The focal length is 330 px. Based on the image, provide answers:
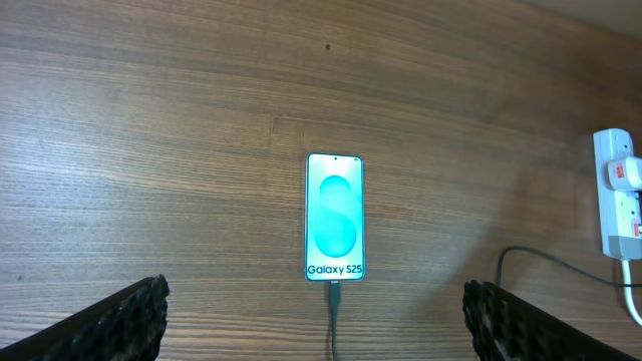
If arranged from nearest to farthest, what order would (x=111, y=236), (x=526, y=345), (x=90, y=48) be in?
(x=526, y=345) → (x=111, y=236) → (x=90, y=48)

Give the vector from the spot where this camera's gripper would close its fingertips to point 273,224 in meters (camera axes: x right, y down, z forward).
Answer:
(-0.053, 0.014, 0.266)

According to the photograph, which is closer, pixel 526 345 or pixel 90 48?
pixel 526 345

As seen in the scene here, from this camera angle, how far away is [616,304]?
19.28 inches

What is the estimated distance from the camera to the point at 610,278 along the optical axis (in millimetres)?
495

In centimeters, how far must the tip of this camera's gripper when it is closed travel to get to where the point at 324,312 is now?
28.8

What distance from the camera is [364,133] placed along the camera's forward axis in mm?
414

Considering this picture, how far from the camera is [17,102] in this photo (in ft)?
1.019

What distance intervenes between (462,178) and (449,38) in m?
0.214

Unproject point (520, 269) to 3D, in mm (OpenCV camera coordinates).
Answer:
(276, 122, 449)

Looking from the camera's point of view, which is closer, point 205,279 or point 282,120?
point 205,279

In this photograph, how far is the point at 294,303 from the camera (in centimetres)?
35.3

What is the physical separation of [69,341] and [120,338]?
1.7 centimetres

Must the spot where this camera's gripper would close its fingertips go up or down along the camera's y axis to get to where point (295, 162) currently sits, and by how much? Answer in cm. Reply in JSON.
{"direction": "up", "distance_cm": 5.5}

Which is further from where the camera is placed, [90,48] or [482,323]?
[90,48]

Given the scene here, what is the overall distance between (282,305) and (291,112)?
0.720ft

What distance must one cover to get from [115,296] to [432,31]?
517 mm

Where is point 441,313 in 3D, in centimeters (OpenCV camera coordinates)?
(15.0, 16.4, 40.2)

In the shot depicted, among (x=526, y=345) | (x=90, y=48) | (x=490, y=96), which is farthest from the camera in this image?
(x=490, y=96)

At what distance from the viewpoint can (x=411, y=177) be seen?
0.423 meters

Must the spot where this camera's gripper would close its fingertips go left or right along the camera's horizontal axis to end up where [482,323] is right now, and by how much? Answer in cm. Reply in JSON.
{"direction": "right", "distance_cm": 4.7}

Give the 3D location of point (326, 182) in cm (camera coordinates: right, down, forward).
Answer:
(0.6, 0.1, 38.4)

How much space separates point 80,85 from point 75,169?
8.8cm

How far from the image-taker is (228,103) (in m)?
0.370

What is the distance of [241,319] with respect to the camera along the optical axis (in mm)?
335

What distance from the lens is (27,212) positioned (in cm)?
29.8

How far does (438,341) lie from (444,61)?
1.251ft
